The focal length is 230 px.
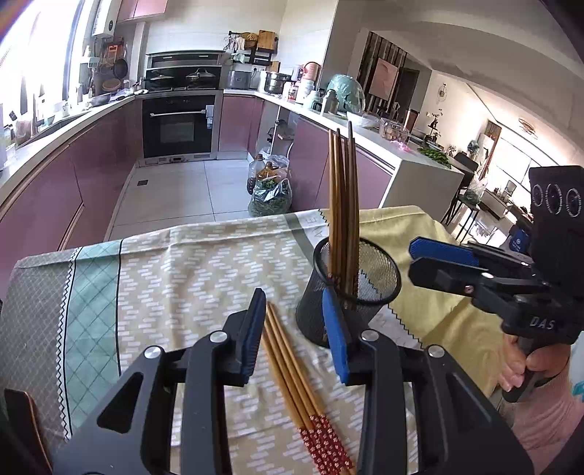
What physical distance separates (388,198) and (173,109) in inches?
82.23

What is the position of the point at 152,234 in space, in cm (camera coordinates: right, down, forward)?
(-21.1, -0.4, 28.9)

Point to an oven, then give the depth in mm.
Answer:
(179,124), 1834 mm

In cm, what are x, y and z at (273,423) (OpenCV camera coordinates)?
(-1.8, 17.1, 15.3)

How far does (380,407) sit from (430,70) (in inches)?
207.83

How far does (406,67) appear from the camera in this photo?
2.935 meters

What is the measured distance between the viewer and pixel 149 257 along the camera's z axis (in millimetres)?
265

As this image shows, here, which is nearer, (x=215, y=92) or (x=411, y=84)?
(x=215, y=92)

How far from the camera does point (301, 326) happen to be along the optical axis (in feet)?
0.780

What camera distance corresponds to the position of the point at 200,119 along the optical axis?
190.0 centimetres

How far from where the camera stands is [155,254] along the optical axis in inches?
10.67

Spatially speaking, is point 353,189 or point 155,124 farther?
point 155,124

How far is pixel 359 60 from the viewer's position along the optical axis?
2.526 metres

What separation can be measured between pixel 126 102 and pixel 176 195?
988 mm

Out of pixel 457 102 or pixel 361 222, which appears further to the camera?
pixel 457 102

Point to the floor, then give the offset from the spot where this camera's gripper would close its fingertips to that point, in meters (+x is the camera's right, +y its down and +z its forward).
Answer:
(230,193), offset (-0.529, -0.393, 1.674)

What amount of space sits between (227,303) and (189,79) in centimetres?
239.9

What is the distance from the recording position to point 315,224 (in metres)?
0.393

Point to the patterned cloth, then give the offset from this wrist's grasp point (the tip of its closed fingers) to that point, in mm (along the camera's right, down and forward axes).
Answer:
(183, 278), offset (-139, 17, 125)

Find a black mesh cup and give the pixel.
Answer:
(313, 314)

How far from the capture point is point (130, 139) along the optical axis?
1.619m
